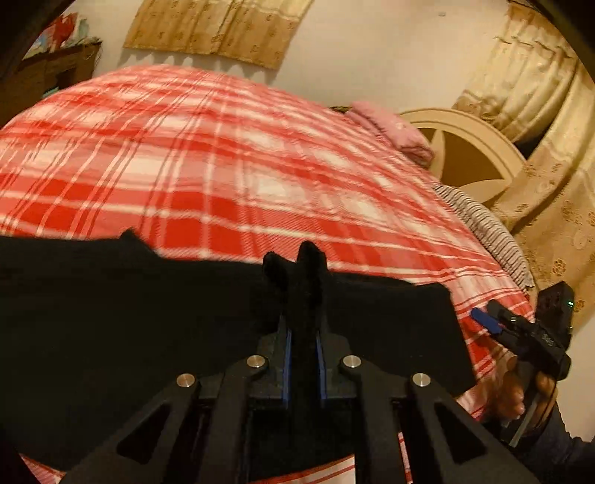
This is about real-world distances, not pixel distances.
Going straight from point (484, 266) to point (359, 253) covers 43.6 centimetres.
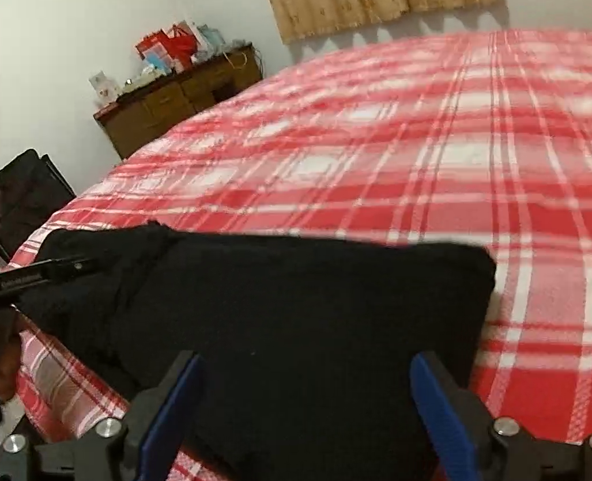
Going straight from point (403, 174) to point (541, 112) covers 19.1 centimetres.
